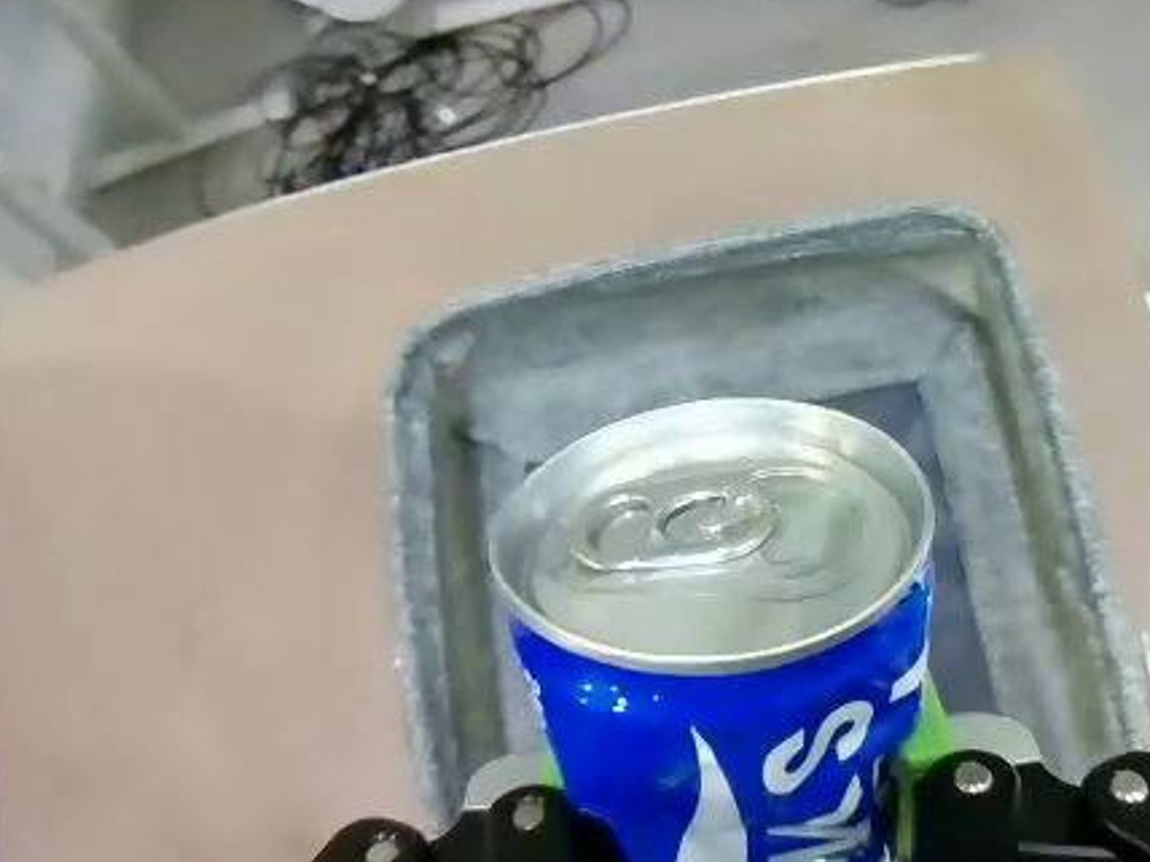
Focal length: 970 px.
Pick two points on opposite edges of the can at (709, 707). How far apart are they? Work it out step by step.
Physical size ≈ 4.4 cm
Opposite edges: (541, 707), (920, 707)
Size in pixels = 920 − 541 = 379 px
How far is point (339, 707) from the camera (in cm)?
37.9
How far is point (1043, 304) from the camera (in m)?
0.394
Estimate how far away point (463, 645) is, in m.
0.335
